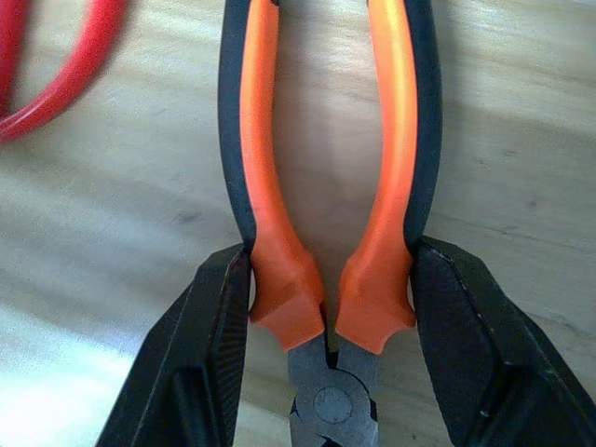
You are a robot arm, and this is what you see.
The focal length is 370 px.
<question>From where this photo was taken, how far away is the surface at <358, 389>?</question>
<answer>3.7 inches.</answer>
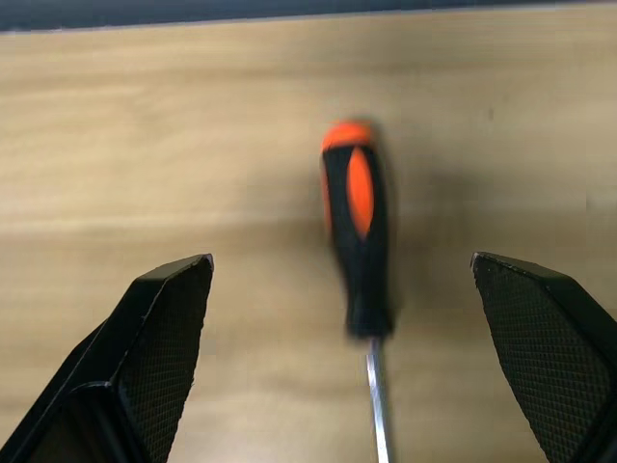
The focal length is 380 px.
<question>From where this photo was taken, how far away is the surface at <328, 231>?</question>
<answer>6.5 inches.</answer>
